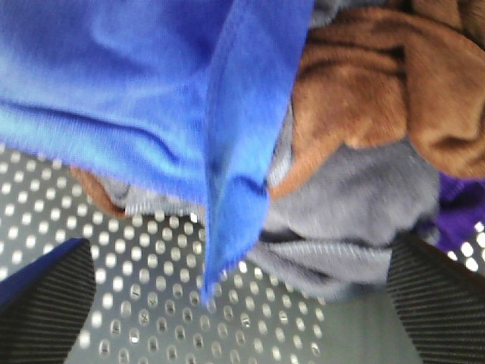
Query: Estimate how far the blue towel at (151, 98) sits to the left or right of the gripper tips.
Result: 4.1cm left
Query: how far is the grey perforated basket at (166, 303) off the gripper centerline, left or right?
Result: 4.0cm left
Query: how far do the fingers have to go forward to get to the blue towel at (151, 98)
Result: approximately 7.4cm
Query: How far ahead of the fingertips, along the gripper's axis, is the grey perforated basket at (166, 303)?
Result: approximately 6.4cm
